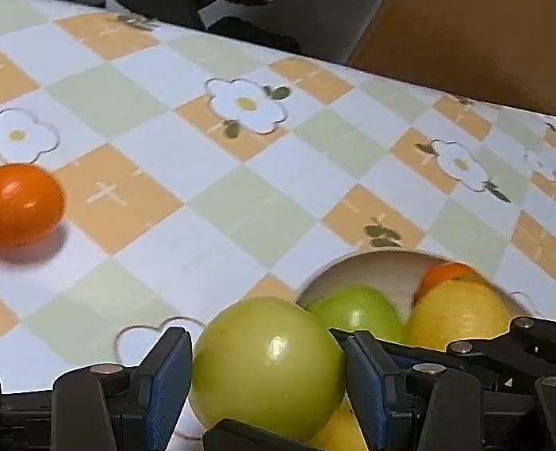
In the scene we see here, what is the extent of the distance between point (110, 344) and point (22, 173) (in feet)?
0.256

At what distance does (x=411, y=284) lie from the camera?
0.997ft

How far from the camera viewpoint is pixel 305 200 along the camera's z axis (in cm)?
34.0

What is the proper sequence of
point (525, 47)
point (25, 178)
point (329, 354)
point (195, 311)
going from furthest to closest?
point (525, 47), point (195, 311), point (25, 178), point (329, 354)

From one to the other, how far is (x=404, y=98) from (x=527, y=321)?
33.0cm

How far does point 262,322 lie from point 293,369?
0.049ft

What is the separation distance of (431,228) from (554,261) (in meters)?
0.120

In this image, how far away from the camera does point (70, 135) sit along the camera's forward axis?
11.61 inches

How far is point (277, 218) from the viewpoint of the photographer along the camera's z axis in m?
0.320

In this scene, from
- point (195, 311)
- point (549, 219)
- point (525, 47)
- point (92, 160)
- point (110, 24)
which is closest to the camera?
point (195, 311)

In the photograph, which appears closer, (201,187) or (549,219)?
(201,187)

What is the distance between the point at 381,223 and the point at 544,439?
0.275m

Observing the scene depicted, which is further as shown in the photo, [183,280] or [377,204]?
[377,204]

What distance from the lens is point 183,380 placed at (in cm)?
13.3

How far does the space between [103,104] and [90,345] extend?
15.2cm

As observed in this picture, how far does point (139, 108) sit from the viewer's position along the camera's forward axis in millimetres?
332

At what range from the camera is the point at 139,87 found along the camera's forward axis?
13.58 inches

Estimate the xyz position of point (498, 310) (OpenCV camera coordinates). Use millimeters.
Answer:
(98, 38, 249)

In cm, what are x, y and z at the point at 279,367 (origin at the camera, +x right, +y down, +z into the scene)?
(0.0, 3.5, 14.3)

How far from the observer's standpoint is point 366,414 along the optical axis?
0.395 feet

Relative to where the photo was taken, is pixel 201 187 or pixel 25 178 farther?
pixel 201 187

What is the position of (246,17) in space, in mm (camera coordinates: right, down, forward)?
(-69, -457, 1251)

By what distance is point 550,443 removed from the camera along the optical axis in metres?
0.077
